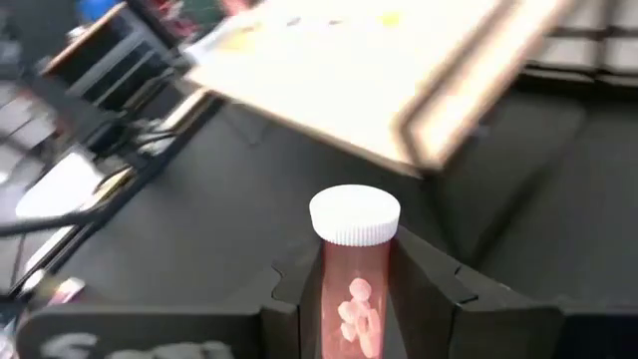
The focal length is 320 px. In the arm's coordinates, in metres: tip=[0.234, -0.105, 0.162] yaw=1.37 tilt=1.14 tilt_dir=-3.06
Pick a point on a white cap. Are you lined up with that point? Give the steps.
White cap: at (355, 215)
Where the gripper would land, going straight down: (351, 235)
Offset right in the image ~ 0.010 m
Offset up in the image ~ -0.005 m (measured in the arm's xy plane; from this camera angle, the point appears above the landing spot)
Image right, in the arm's axes = (cos(yaw), sin(yaw)) = (cos(1.37), sin(1.37)) = (0.199, 0.980)
Image up, in the arm's axes = (-sin(yaw), cos(yaw)) = (-0.980, 0.199)
Move = offset right * image right + offset up * image up = 0.010 * (0.199, 0.980) + (-0.005) * (-0.980, 0.199) = (0.007, 0.009) m
Target = tip + move = (0.234, -0.105) + (0.007, 0.009) = (0.241, -0.096) m
Length of the move = sqrt(0.007**2 + 0.009**2) = 0.011 m
Lined up (within 0.02 m)? 0.011 < 0.02, so yes
